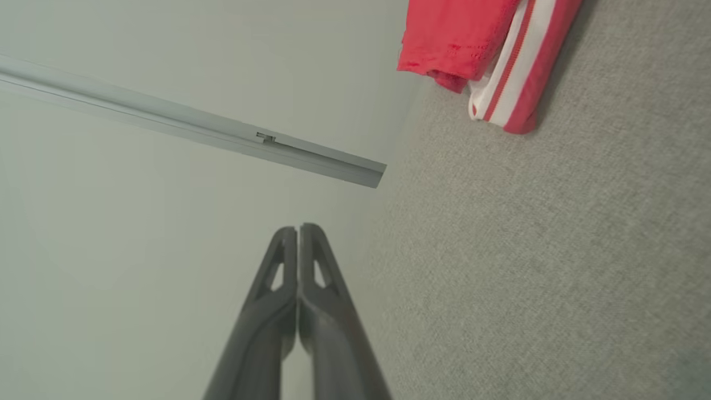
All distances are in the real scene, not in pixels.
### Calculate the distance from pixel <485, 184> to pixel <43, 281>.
Approx. 0.935 metres.

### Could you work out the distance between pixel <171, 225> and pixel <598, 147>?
Approx. 0.744 metres.

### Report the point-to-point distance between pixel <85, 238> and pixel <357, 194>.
Approx. 0.565 metres.

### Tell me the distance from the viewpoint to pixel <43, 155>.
Approx. 0.648 metres.

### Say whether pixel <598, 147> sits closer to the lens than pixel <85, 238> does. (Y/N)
Y.

